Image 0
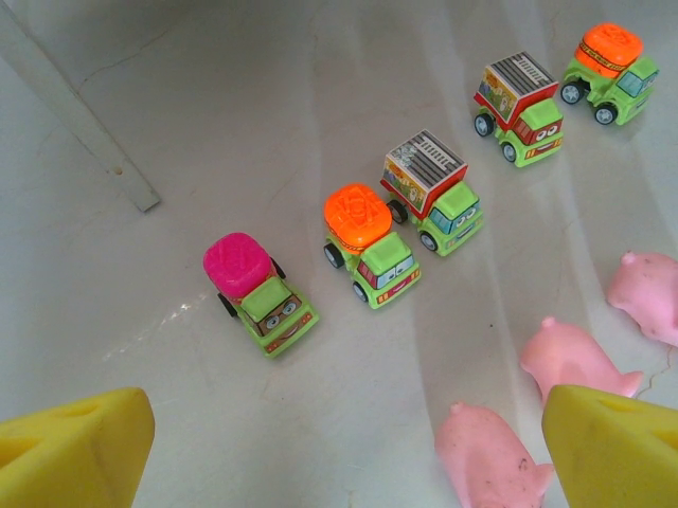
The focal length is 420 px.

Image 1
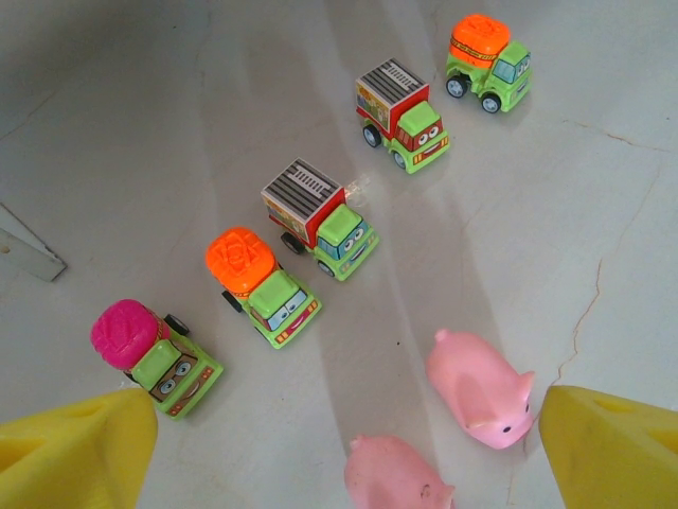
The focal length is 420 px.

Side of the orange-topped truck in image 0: right.
